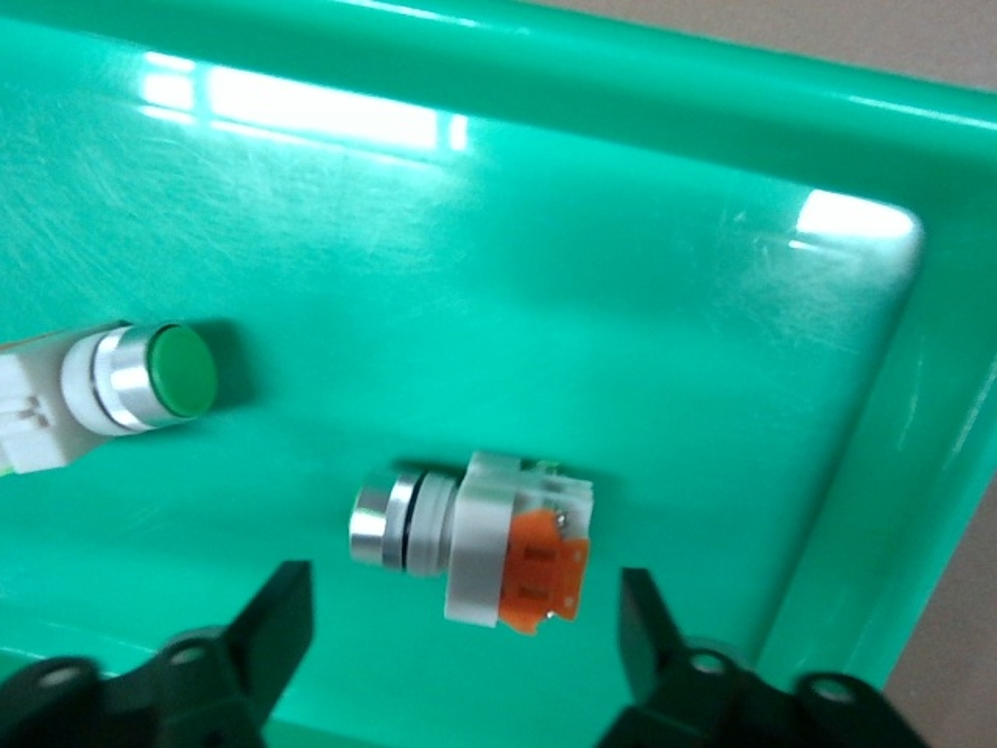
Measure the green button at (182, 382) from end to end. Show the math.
Physical size ≈ 2.4 cm
Endpoints: (182, 326), (182, 416)
Size in pixels = 416 - 326 = 90 px
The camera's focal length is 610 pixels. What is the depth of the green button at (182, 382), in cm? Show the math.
Depth = focal length * physical size / size in pixels = 610 * 2.4 / 90 = 16.3 cm
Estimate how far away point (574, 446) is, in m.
0.171
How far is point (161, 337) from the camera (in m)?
0.150
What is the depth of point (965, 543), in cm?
17.2
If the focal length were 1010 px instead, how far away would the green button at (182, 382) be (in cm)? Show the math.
Depth = focal length * physical size / size in pixels = 1010 * 2.4 / 90 = 26.9 cm
